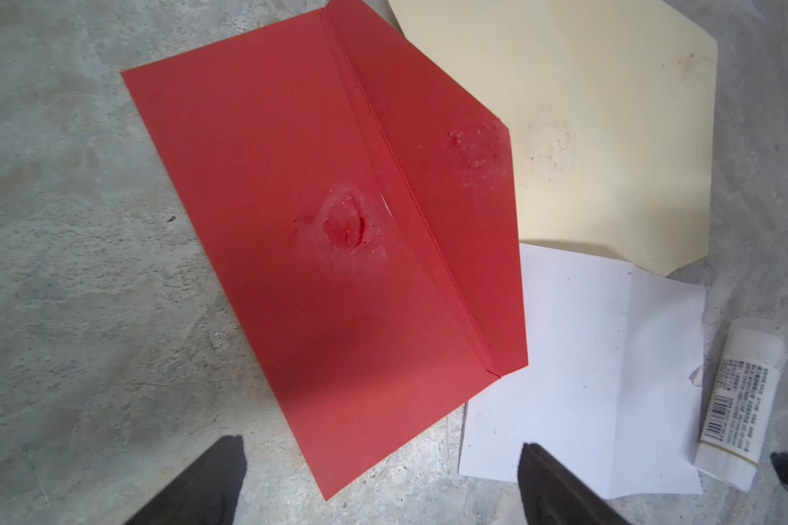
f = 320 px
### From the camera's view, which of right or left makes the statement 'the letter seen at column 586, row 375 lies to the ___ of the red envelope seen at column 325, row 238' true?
Right

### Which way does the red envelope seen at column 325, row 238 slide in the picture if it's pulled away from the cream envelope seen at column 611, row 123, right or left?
Left

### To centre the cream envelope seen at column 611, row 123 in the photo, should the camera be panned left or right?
Right

